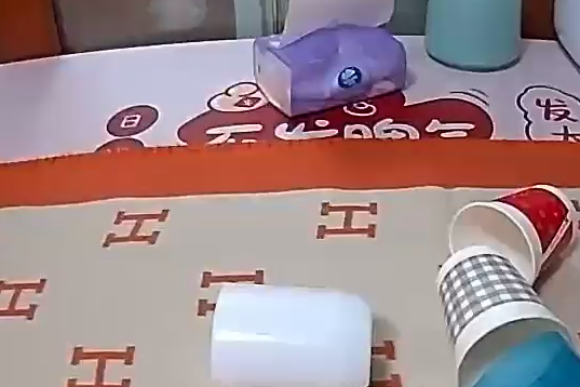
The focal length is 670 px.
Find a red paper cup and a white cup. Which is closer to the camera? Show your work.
Red paper cup: pixel (518, 225), depth ≈ 42.6 cm
White cup: pixel (292, 355), depth ≈ 37.4 cm
Depths: 37.4 < 42.6
Answer: white cup
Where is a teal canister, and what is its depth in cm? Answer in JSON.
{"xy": [472, 3], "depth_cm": 68.3}
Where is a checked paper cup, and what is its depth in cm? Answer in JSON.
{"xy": [486, 293], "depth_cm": 38.5}
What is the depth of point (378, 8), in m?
0.648
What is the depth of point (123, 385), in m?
0.403
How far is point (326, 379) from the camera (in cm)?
38.1
